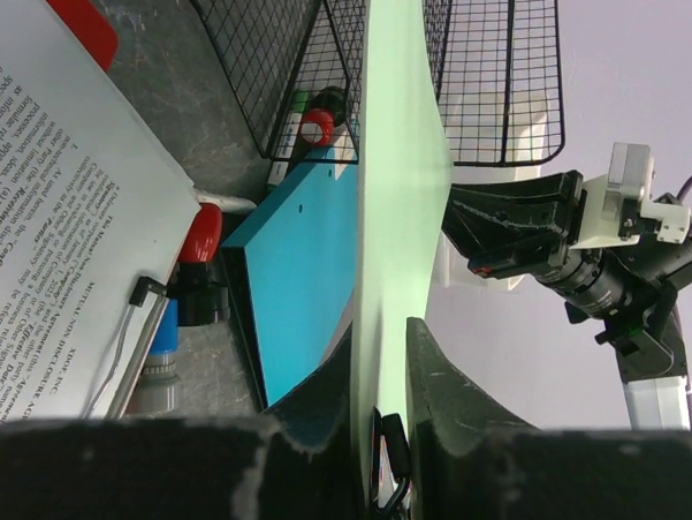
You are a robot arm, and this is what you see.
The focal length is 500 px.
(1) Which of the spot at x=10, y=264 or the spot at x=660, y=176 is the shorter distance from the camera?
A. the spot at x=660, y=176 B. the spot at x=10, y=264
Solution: B. the spot at x=10, y=264
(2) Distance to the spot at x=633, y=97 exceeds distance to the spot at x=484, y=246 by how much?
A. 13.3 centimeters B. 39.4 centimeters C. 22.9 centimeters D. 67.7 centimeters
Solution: B. 39.4 centimeters
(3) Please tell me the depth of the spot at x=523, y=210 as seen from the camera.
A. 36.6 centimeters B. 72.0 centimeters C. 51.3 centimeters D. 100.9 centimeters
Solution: A. 36.6 centimeters
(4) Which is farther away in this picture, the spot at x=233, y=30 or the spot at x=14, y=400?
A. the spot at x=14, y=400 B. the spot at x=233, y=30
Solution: B. the spot at x=233, y=30
